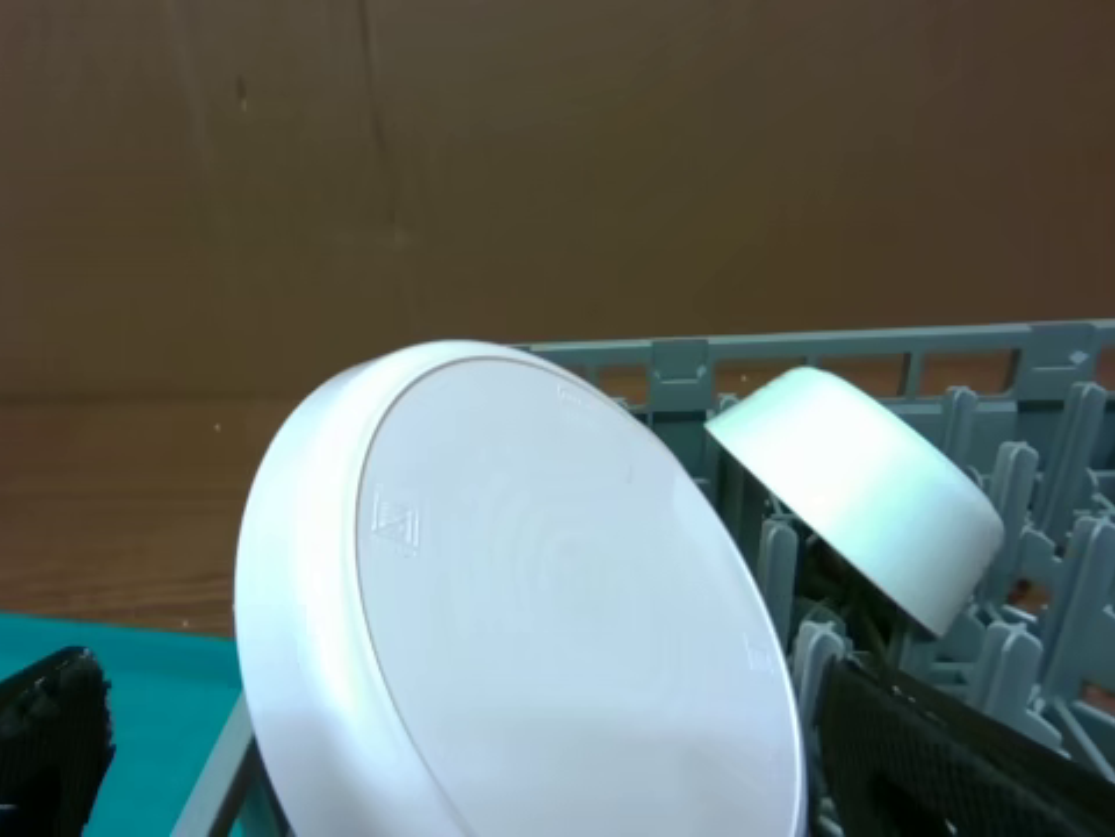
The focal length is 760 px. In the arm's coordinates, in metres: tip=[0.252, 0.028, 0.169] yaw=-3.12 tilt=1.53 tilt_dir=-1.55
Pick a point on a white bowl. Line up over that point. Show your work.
White bowl: at (869, 484)
Where the gripper would land: below the picture
Error right in the picture ≈ 0.132 m
Error up in the picture ≈ 0.149 m
Picture right, in the arm's axes = (cos(yaw), sin(yaw)) = (cos(-3.12), sin(-3.12)) = (-1.000, -0.022)
Picture up, in the arm's axes = (-sin(yaw), cos(yaw)) = (0.022, -1.000)
Move = error right · picture right + error up · picture up = 0.132 · (-1.000, -0.022) + 0.149 · (0.022, -1.000) = (-0.129, -0.152) m
Goal = tip + move = (0.252, 0.028) + (-0.129, -0.152) = (0.123, -0.124) m
Distance to move = √((-0.129)² + (-0.152)²) = 0.199 m
Lined up already (within 0.02 m)? 0.199 ≥ 0.02, so no
